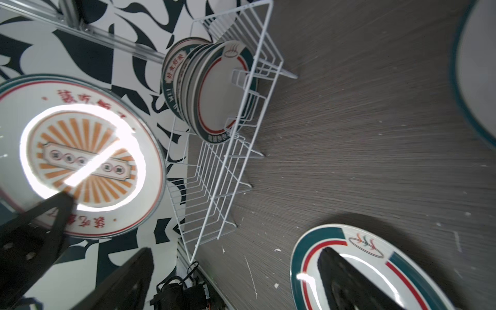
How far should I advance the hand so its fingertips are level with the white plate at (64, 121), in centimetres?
11.7 centimetres.
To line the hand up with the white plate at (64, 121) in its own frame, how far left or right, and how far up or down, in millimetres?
Left by 186 millimetres, up by 37 millimetres.
